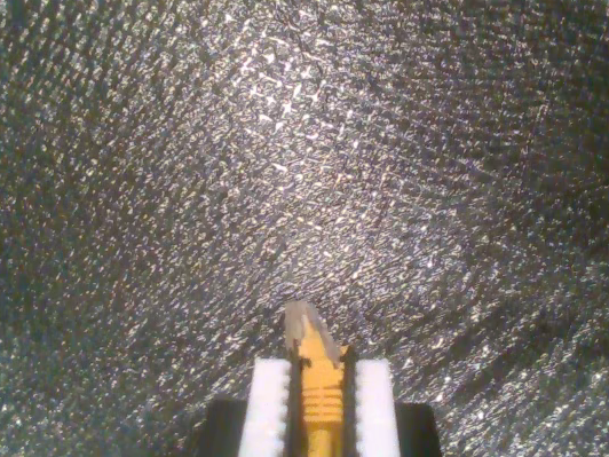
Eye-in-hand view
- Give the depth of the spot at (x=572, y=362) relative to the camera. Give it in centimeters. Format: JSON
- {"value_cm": 28.6}
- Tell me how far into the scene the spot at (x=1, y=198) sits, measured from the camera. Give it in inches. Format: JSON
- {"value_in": 12.7}
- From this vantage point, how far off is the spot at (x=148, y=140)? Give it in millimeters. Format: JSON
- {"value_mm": 323}
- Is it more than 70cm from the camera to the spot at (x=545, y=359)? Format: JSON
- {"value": false}
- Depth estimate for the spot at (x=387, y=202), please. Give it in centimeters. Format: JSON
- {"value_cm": 30.9}
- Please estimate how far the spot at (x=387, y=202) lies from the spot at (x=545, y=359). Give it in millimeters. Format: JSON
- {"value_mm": 93}
